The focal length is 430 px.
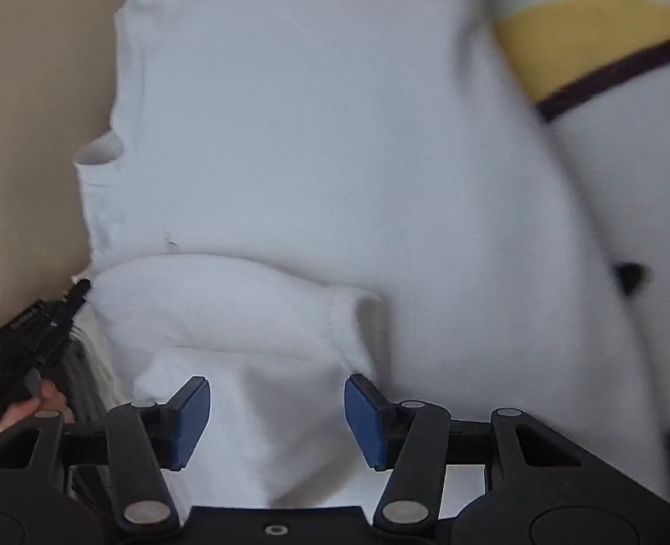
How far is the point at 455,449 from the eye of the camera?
90mm

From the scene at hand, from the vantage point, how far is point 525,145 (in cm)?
11.0

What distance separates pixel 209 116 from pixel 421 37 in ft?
0.486

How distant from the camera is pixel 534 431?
83 millimetres

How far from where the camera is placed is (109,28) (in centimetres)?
32.2

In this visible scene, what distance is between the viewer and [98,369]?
65.0cm

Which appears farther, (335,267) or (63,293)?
(63,293)

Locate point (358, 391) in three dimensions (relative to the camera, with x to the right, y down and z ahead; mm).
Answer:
(7, 33, 119)

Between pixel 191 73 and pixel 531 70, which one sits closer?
pixel 531 70

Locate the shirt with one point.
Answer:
(312, 127)

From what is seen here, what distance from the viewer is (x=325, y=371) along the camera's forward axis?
0.157 m

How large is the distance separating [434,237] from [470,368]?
43 millimetres

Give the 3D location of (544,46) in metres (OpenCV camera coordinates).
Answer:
(0.060, -0.062, 0.100)

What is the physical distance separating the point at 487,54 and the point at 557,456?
4.18 inches

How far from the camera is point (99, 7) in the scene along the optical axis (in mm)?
296

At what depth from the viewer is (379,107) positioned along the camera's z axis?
0.144 metres

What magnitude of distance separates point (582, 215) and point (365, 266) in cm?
8.1

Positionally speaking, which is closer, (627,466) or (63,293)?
(627,466)
